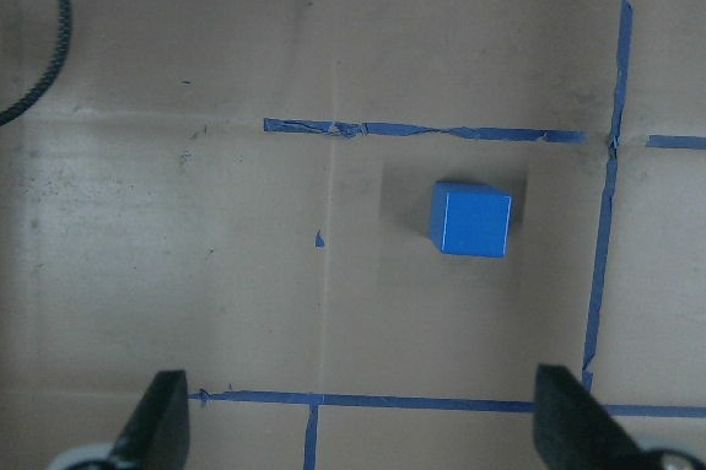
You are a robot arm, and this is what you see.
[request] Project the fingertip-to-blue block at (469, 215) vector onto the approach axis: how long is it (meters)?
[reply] About 0.271 metres.
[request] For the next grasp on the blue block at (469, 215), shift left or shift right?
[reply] Right.
